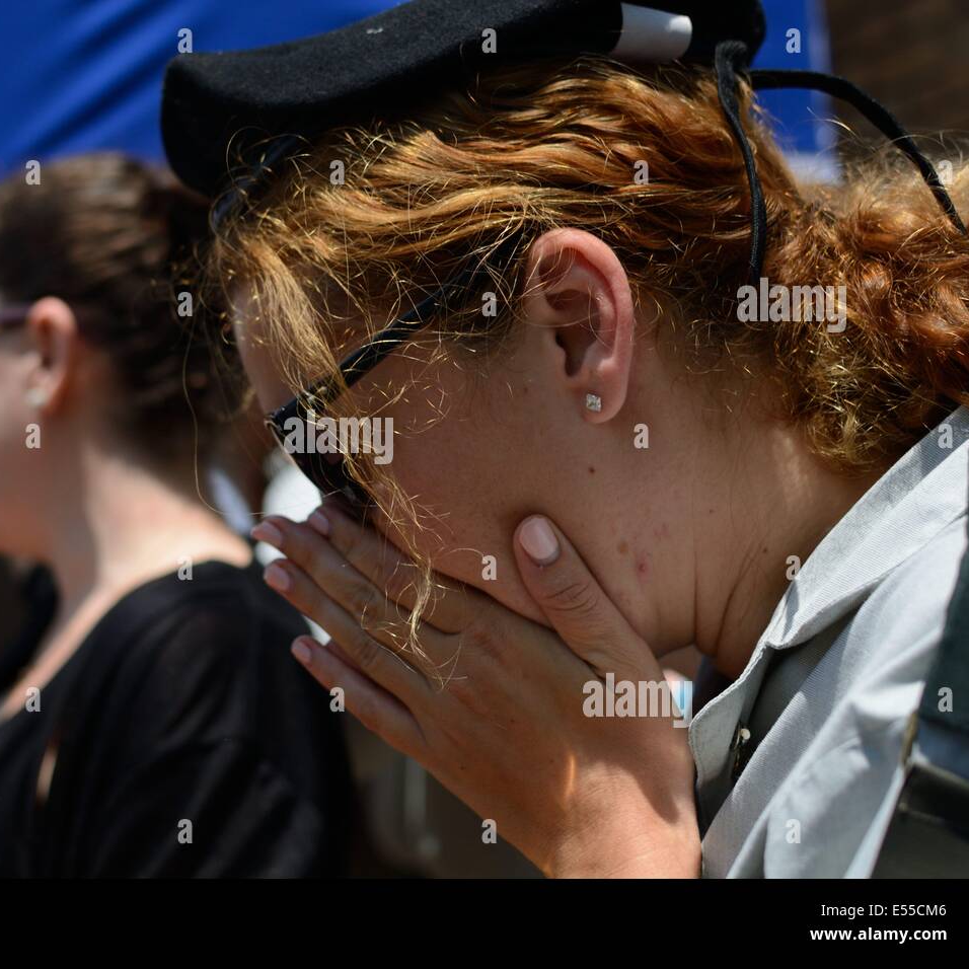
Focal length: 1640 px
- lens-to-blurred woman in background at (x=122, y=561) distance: 86.2 cm
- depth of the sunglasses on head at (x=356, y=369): 60.9 cm
